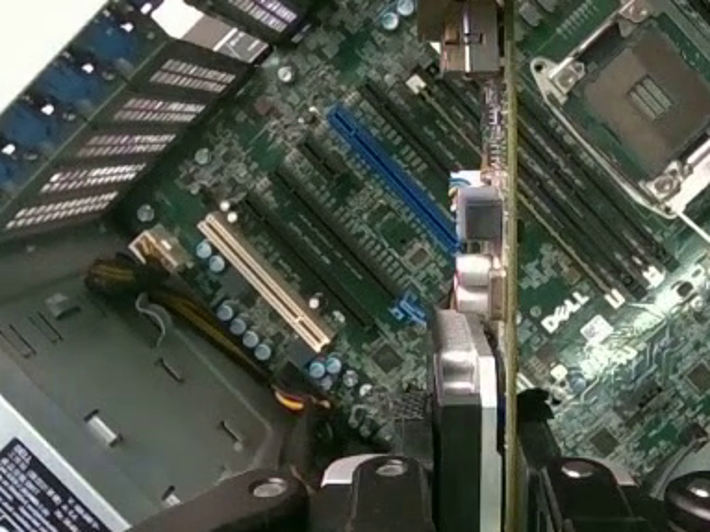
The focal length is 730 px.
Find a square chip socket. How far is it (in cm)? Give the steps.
Pixel: (657, 104)
Edge pixels: (614, 59), (689, 145)
Apparent size = √((689 - 614)² + (145 - 59)²) = 114 px
Real size ≈ 5.6 cm
Distance = focal length × real size / apparent size = 730 × 5.6 / 114 = 35.9 cm
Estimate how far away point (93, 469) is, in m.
0.24
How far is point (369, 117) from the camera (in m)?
0.36
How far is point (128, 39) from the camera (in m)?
0.25
